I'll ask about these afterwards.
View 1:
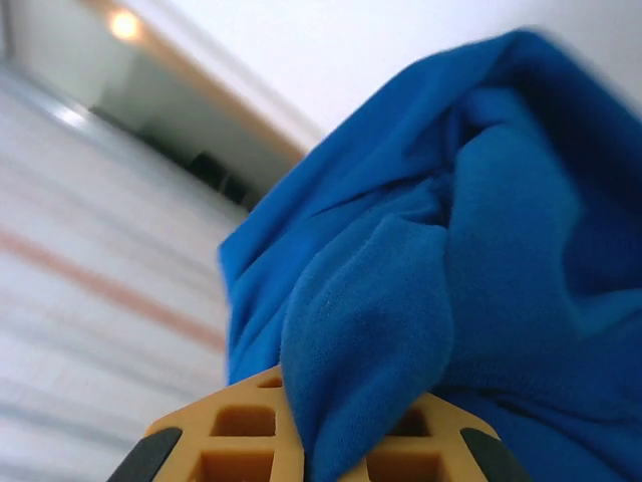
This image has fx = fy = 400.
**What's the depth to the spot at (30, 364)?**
Close to 639 millimeters.

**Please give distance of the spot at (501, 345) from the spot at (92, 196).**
Around 794 millimeters, point to point.

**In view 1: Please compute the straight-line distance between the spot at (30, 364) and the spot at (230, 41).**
That's roughly 598 millimeters.

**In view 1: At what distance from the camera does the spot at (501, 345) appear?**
87 millimeters from the camera.

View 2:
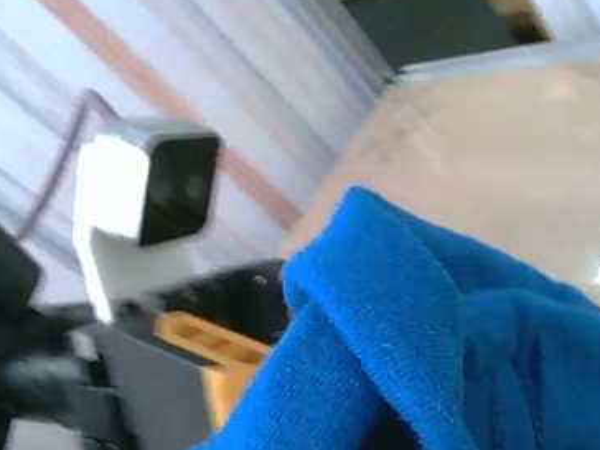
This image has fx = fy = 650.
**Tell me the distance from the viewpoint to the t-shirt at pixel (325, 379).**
Estimated at 75 millimeters.

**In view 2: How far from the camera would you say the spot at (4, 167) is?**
728 millimeters from the camera.

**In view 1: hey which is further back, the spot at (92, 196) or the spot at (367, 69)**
The spot at (92, 196) lies farther out.

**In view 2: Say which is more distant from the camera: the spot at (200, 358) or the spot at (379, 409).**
The spot at (200, 358) is the more distant one.

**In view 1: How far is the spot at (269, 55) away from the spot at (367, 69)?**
roughly 143 millimeters

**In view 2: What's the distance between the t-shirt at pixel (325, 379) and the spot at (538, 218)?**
About 558 millimeters.

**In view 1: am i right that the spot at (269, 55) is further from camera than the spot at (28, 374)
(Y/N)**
N

